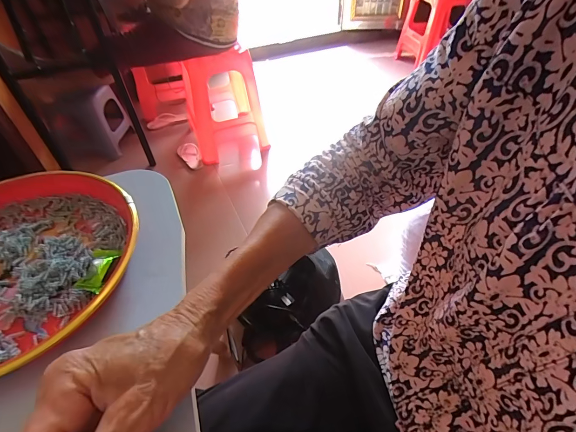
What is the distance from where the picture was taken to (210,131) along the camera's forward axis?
157.5 centimetres

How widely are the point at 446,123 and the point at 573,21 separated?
8.5 cm

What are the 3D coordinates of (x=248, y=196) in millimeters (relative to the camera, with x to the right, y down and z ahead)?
(-206, -105, 1730)

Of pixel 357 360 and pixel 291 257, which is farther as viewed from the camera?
pixel 357 360

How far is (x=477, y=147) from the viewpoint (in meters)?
0.22

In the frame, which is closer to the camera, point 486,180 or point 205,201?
point 486,180

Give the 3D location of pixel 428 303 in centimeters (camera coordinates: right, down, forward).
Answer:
(13.4, 8.3, 31.2)

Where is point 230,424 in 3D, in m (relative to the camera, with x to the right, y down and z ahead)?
(-0.061, 0.224, 0.351)

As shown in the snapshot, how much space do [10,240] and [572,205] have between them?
1.434 feet

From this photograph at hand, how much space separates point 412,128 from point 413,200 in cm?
8.5

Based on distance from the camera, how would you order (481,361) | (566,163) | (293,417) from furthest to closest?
(293,417) → (481,361) → (566,163)

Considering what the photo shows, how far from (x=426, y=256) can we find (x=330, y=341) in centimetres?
15.8

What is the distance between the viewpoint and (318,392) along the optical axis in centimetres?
35.7

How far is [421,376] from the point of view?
1.001ft

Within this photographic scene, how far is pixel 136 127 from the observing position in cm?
198.1

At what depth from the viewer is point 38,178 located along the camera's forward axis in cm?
35.6

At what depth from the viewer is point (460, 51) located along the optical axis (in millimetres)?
217

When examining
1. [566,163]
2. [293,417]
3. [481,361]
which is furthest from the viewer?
[293,417]

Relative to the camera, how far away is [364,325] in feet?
1.25

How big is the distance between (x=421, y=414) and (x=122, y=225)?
0.33 metres

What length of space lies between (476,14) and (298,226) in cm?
19.0

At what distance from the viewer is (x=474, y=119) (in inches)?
8.36

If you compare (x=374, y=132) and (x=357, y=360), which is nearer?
(x=374, y=132)
